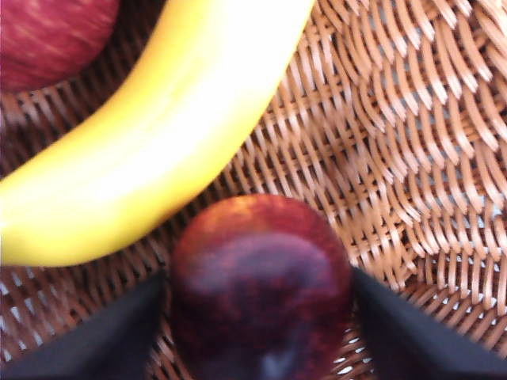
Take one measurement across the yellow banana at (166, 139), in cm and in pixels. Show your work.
True size ≈ 3.9 cm
Endpoints: (115, 92), (211, 181)
Apparent size = √((211 − 115)² + (181 − 92)²) = 131 px
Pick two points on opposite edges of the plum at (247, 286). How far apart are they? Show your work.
True size ≈ 4.9 cm
Endpoints: (171, 286), (350, 286)
Apparent size = 350 − 171 = 179 px
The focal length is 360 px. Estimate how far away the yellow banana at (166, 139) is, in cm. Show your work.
Depth = focal length × true size ÷ apparent size = 360 × 3.9 ÷ 131 = 10.7 cm
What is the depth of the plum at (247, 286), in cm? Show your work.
Depth = focal length × true size ÷ apparent size = 360 × 4.9 ÷ 179 = 9.9 cm
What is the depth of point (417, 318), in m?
0.086
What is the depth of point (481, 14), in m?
0.102
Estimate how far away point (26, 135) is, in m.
0.137
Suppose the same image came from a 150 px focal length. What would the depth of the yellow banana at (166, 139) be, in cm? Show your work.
Depth = focal length × true size ÷ apparent size = 150 × 3.9 ÷ 131 = 4.5 cm
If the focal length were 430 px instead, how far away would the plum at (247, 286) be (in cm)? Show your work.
Depth = focal length × true size ÷ apparent size = 430 × 4.9 ÷ 179 = 11.8 cm
